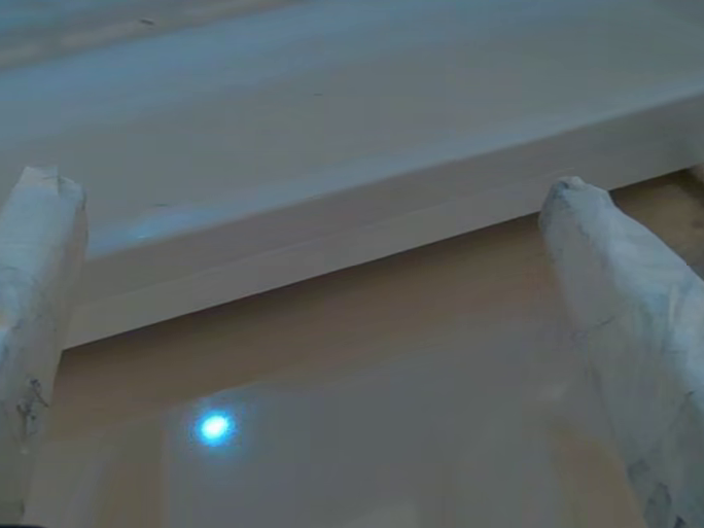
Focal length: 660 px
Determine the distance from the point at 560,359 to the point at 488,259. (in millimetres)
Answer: 33 mm or so.
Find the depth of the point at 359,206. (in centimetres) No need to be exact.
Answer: Roughly 15 cm from the viewpoint.
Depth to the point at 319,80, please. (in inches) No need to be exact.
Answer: Maybe 6 in.
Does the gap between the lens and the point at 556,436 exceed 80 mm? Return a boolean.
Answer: True
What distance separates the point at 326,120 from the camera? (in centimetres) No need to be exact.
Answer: Roughly 15 cm from the viewpoint.
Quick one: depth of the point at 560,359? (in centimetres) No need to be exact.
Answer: Roughly 19 cm from the viewpoint.
